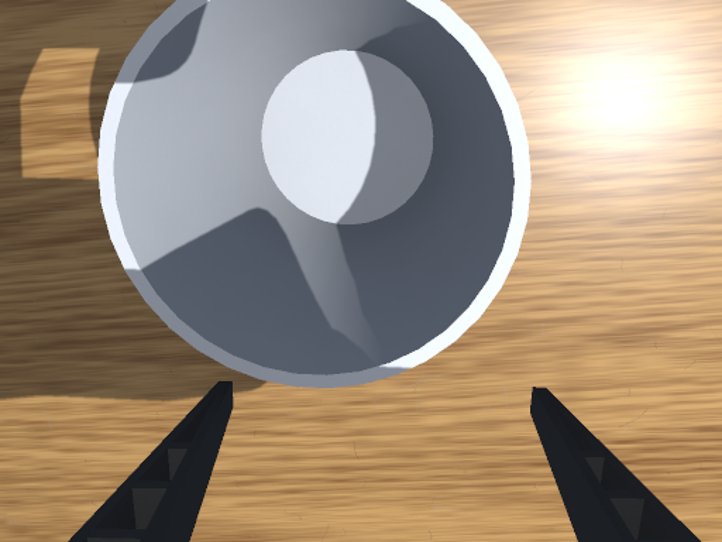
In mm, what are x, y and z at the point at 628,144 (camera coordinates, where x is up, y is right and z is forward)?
(37, 79, 202)

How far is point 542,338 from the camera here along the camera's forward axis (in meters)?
0.222

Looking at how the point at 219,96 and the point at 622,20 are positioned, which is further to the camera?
the point at 622,20

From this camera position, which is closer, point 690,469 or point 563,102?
point 563,102

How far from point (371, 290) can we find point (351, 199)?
0.156 ft

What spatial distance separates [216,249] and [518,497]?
14.6 centimetres

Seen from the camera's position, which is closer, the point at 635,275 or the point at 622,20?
the point at 622,20

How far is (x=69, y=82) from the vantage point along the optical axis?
0.208m

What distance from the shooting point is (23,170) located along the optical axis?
217 millimetres

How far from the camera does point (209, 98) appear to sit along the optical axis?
0.160m

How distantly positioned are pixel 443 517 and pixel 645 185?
13.3cm

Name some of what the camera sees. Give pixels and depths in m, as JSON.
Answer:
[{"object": "cup", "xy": [315, 182], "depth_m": 0.208}]

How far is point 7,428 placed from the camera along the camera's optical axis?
0.247 meters

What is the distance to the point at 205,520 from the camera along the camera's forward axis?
0.253 meters

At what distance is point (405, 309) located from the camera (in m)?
0.153

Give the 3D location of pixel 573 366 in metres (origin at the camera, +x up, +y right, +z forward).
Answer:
(-0.031, 0.070, 0.225)

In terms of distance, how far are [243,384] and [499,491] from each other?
3.84 inches

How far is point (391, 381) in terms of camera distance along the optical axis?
0.757 feet
